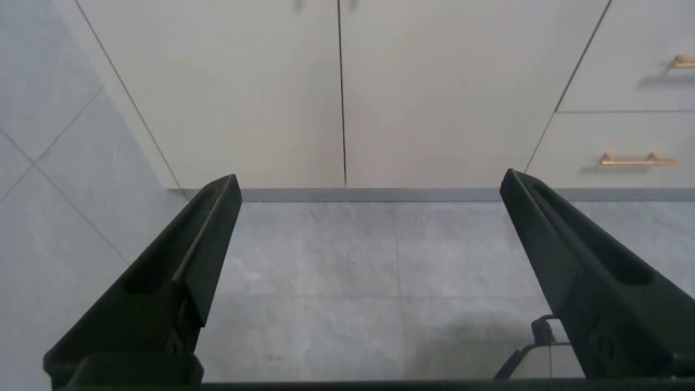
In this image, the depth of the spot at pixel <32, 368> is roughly 55.5cm.
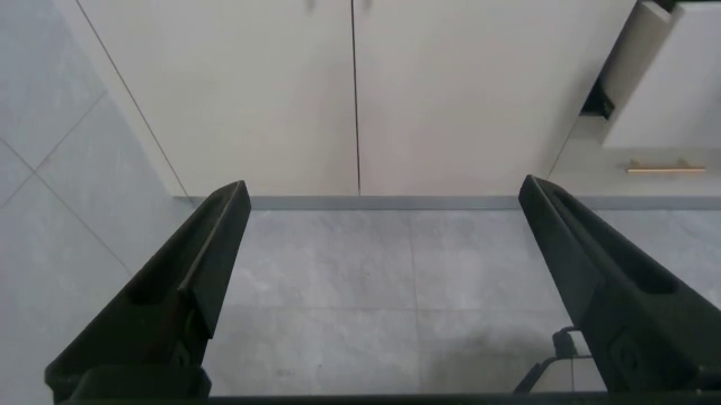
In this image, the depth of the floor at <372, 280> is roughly 90.6cm.
